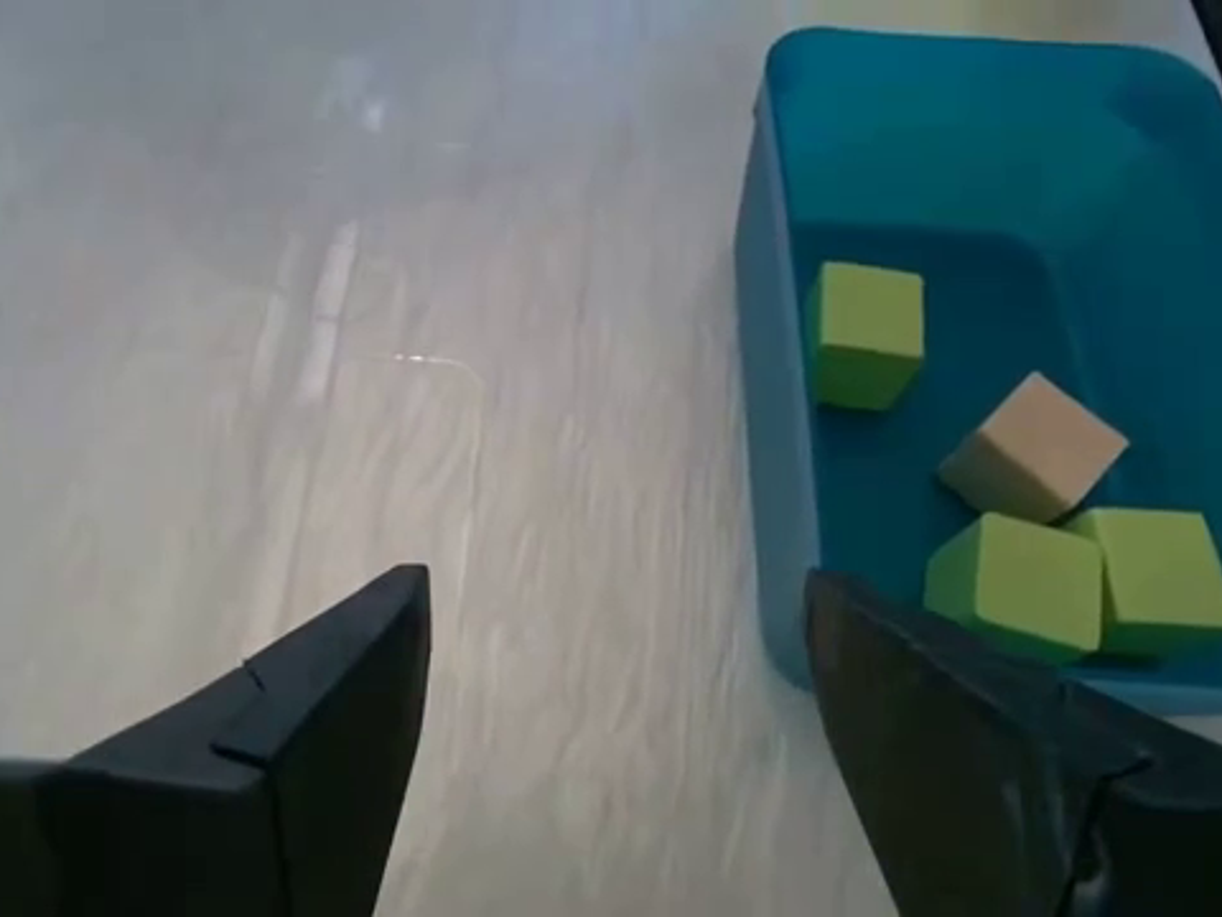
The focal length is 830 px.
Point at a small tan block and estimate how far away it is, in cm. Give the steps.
Location: (1024, 469)
Opposite edges: (989, 420), (1080, 501)
Size in the image = sqrt((1080 - 989)^2 + (501 - 420)^2) = 122 px
Actual size: about 3.0 cm
Depth = focal length * actual size / size in the image = 830 * 3.0 / 122 = 20.4 cm
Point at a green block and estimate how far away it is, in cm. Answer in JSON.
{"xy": [1011, 576], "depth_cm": 19.8}
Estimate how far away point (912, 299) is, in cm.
23.7
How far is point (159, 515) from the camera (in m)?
0.240
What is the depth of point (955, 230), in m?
0.288
